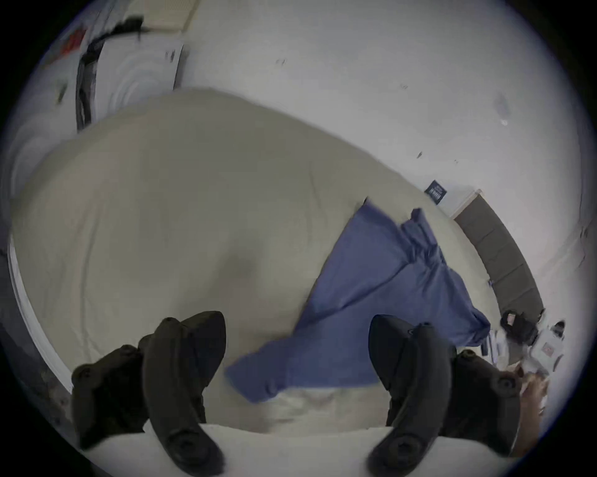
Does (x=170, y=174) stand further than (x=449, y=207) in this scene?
No

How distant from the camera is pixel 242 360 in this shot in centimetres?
15.2

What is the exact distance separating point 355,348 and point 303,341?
2.98 inches

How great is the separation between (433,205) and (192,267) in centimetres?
126.2

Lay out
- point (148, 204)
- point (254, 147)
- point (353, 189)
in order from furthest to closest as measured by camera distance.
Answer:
point (353, 189), point (254, 147), point (148, 204)

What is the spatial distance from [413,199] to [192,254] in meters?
0.895

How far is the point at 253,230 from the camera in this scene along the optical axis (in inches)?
9.93

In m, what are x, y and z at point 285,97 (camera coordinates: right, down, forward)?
(-0.076, -0.789, 0.774)

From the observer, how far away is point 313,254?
268 millimetres

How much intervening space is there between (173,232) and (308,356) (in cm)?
23.4

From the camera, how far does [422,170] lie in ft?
3.055

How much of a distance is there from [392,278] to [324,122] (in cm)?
92.1

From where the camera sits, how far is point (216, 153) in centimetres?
34.0

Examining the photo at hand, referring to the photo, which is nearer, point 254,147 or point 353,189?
point 254,147

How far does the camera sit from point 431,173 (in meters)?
0.927

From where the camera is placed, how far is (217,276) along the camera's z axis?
0.193m

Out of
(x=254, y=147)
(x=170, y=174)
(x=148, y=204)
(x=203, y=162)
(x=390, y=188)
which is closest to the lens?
(x=148, y=204)

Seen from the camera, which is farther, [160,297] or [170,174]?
[170,174]

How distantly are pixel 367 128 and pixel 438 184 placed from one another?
2.189 feet

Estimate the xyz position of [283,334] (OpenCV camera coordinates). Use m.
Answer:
(-0.018, 0.109, 0.184)

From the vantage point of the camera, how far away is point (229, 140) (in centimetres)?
39.7

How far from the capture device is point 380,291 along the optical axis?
0.888ft

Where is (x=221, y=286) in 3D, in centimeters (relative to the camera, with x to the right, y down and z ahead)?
(-9.0, 5.5, 18.8)
